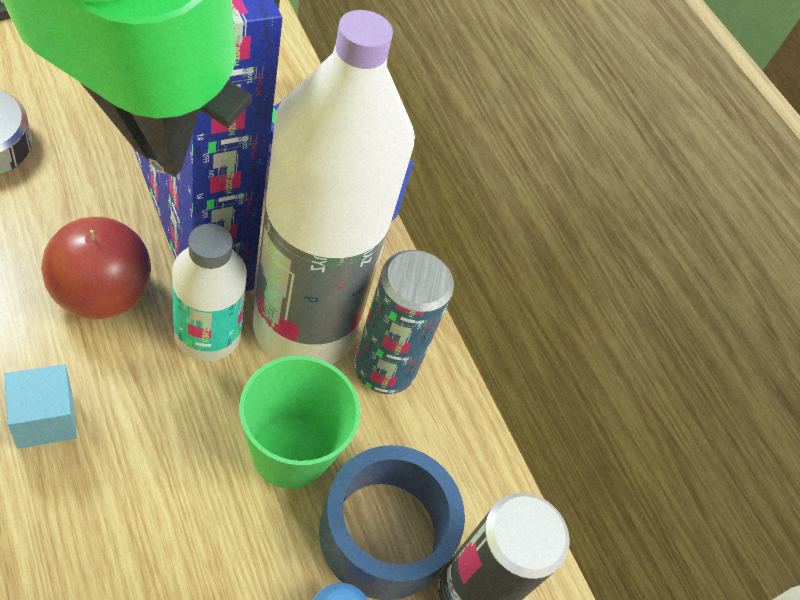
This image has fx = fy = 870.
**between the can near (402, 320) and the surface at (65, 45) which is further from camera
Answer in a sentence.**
Of the two, the can near (402, 320) and the surface at (65, 45), the farther is the can near (402, 320).

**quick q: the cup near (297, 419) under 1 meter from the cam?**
yep

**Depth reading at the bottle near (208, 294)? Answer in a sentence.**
The range from the camera to the bottle near (208, 294) is 0.624 meters.

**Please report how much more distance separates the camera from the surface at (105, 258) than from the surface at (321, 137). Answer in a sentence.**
The distance from the camera to the surface at (105, 258) exceeds that to the surface at (321, 137) by 0.137 meters.

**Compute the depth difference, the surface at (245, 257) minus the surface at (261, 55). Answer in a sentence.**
The distance from the camera to the surface at (245, 257) minus the distance to the surface at (261, 55) comes out to 0.171 meters.

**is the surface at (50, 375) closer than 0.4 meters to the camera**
nope

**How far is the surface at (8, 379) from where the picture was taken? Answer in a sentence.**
From where the picture was taken, the surface at (8, 379) is about 0.613 meters away.

